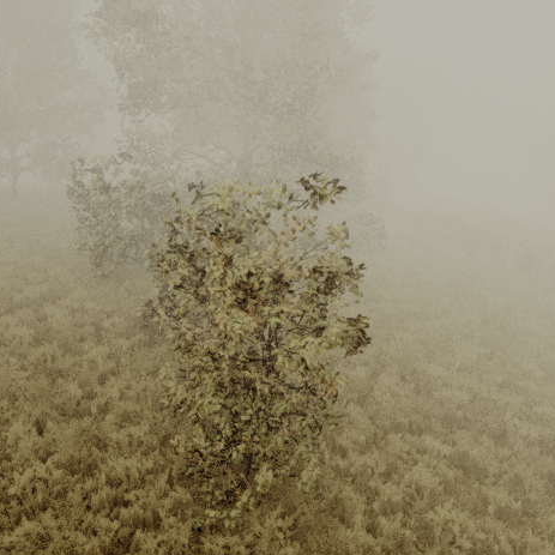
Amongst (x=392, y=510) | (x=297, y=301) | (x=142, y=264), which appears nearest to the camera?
(x=297, y=301)

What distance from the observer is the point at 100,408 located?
6671 millimetres

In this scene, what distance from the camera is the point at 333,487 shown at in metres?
5.66

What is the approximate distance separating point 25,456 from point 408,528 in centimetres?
538

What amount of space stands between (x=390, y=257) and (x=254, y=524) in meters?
17.4

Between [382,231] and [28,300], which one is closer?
[28,300]

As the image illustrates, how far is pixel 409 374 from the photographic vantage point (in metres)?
9.20

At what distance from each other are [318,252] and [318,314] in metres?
9.41

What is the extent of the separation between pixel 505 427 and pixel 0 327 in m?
10.9

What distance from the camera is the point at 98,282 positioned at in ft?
39.4

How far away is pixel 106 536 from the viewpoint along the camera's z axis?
4.26 metres

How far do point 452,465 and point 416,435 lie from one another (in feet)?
2.46

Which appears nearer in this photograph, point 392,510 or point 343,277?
point 343,277

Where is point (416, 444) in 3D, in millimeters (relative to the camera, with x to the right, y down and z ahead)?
(2330, 2846, 6792)

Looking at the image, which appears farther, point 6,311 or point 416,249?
point 416,249

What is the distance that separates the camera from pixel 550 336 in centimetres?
1191

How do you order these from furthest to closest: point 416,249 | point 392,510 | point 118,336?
point 416,249 > point 118,336 > point 392,510

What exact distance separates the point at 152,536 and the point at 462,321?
1048cm

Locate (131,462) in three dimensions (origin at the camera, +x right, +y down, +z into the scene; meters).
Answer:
(-2.05, 2.57, 5.15)

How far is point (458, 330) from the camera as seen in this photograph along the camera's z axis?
11.7 meters

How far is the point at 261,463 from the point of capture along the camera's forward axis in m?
4.51

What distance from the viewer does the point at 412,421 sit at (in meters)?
7.40
